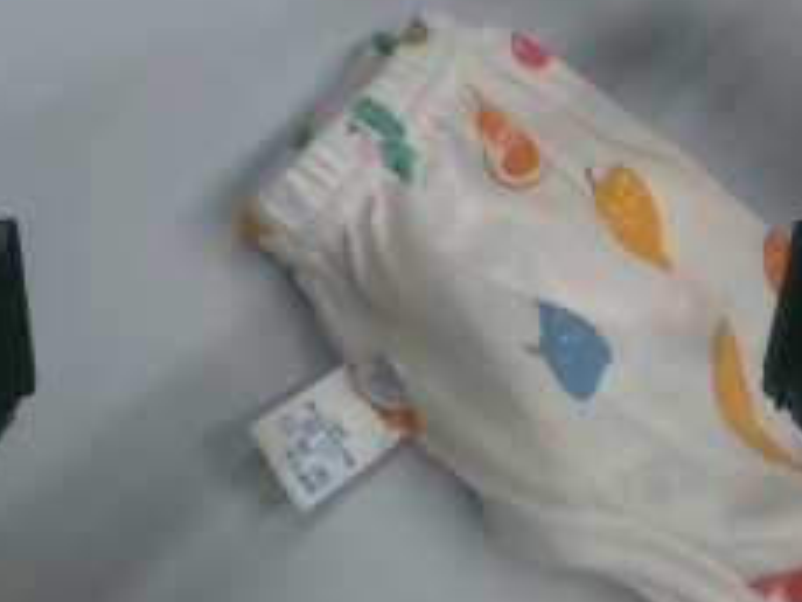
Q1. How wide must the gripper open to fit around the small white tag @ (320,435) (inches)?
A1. 1.0

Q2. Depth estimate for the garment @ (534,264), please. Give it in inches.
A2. 7.5

